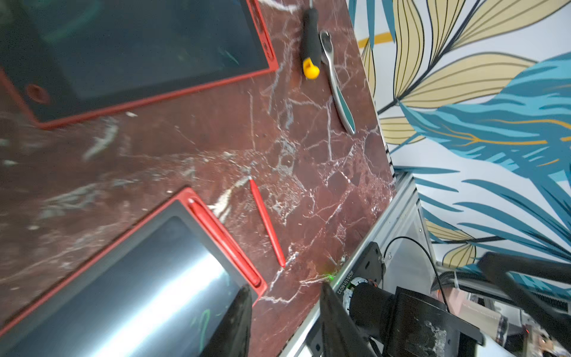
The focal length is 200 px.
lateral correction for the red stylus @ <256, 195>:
left
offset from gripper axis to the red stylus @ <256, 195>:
left: 3.3 cm; down: 3.7 cm
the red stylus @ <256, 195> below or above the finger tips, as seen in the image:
above
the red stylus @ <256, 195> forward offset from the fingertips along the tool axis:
14.0 cm
